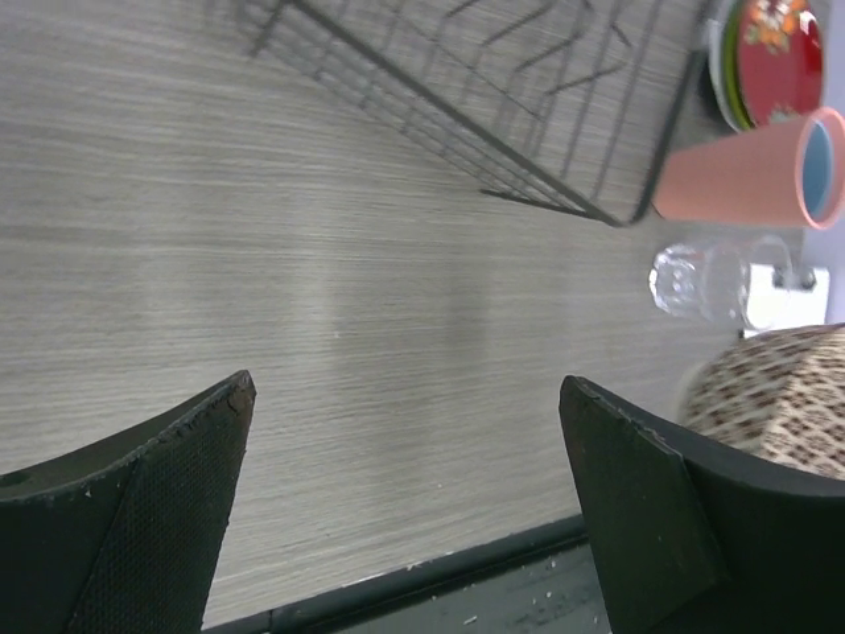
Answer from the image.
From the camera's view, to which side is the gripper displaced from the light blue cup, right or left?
left
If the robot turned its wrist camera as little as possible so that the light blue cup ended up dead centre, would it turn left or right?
right
